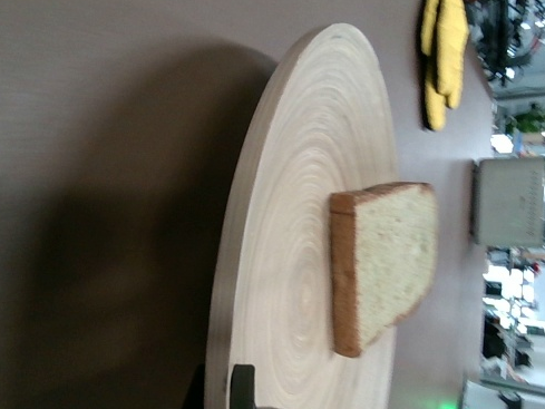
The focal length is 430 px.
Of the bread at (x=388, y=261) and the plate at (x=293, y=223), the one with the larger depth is the bread.
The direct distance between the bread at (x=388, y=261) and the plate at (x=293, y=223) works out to 0.111m.
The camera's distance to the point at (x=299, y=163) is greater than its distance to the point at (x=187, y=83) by 0.039m.
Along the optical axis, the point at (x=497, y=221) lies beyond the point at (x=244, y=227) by 1.057m.
